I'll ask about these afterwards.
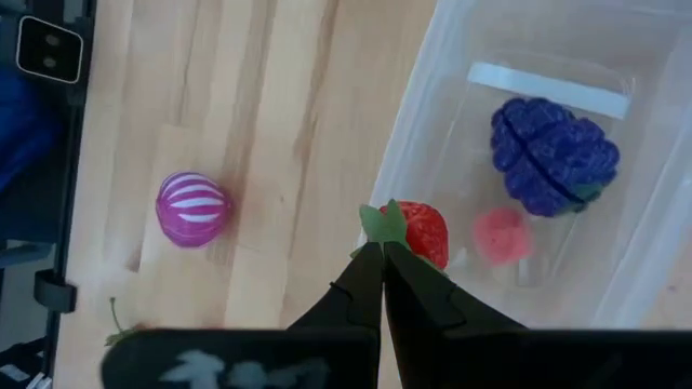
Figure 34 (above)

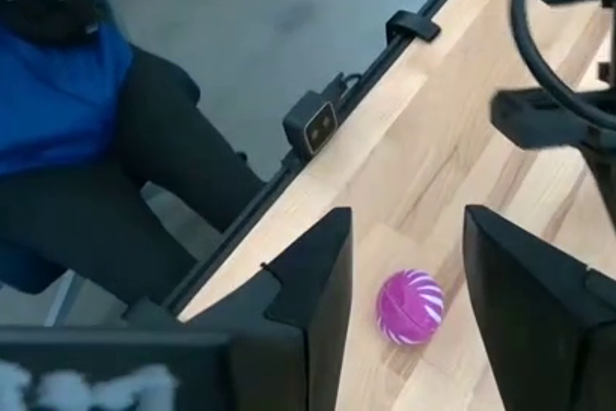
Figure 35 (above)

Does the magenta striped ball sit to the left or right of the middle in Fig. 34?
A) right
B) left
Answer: B) left
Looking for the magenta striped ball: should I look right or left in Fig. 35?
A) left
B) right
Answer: B) right
